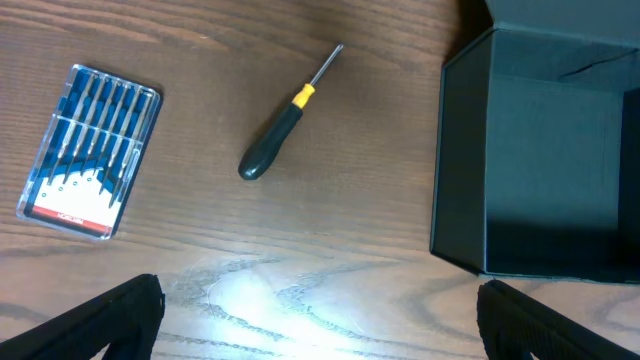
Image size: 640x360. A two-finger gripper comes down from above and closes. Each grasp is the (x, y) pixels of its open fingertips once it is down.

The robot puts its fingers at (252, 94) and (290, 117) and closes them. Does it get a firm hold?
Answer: No

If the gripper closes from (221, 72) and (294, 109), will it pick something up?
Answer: No

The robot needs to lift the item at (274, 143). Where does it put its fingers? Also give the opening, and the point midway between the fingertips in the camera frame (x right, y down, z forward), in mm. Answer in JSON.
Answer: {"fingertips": [[260, 121], [297, 144]], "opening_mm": 39, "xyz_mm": [-38, -42, 288]}

